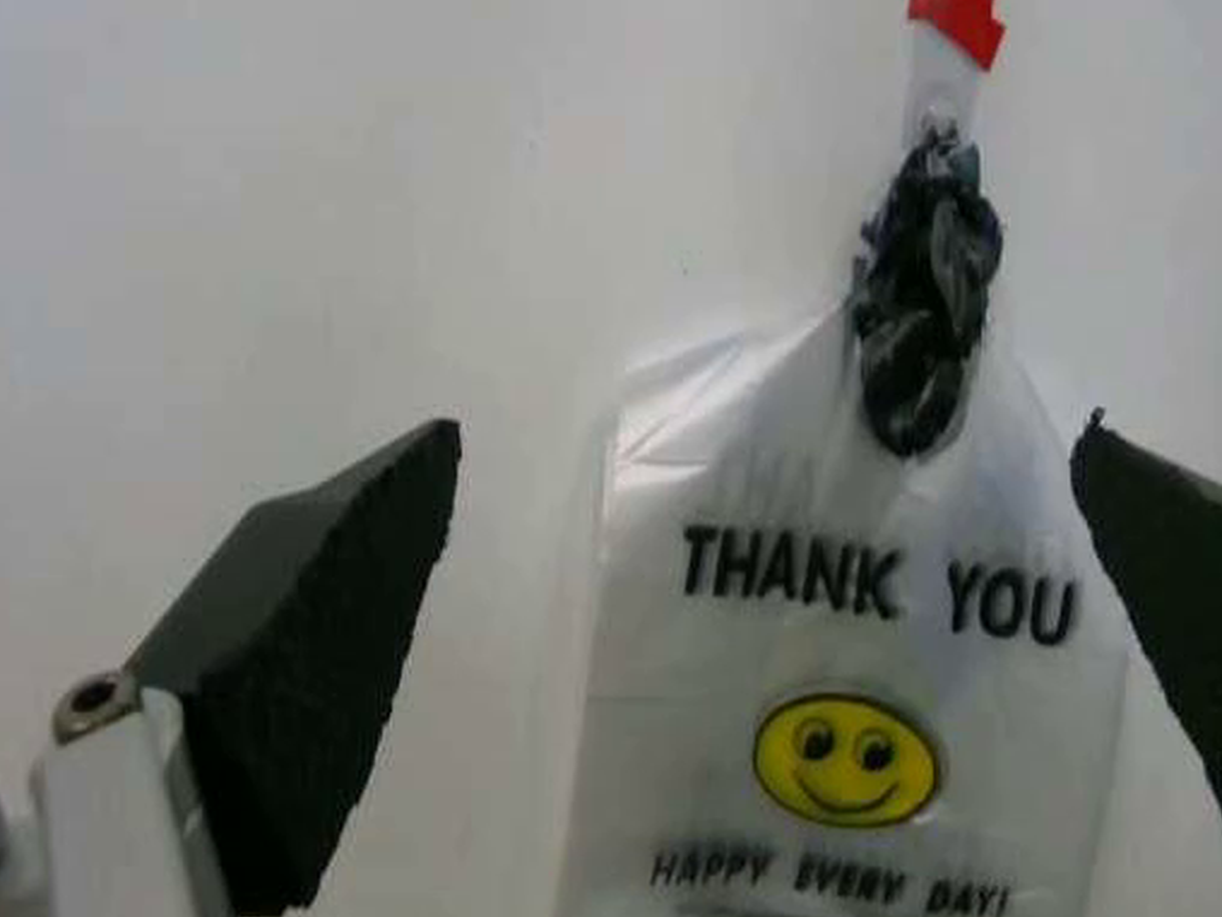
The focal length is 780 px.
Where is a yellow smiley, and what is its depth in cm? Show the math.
Location: (843, 761)
Endpoints: (757, 748), (935, 774)
Span in the image = sqrt((935 - 757)^2 + (774 - 748)^2) = 180 px
Real span ≈ 10.7 cm
Depth = focal length * real span / span in the image = 780 * 10.7 / 180 = 46.4 cm
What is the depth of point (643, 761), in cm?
42.8
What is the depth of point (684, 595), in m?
0.41
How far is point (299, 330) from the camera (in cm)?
37.3
